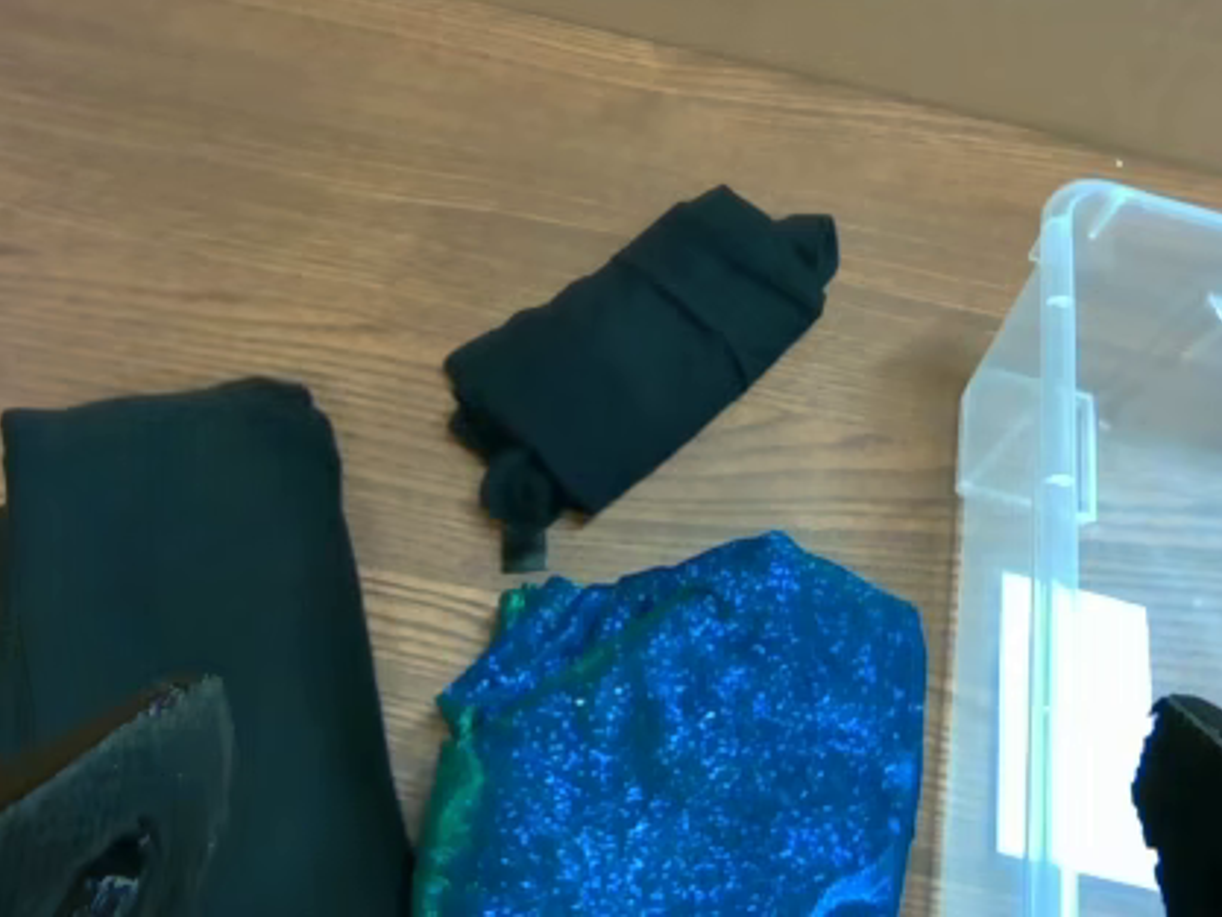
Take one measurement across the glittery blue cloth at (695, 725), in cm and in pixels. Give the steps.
Real size ≈ 17.6 cm
Edge pixels: (449, 725), (921, 725)
Size in the image = 921 - 449 = 472 px
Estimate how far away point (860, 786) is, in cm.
34.2
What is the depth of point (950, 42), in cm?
58.8
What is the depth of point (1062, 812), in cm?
27.2
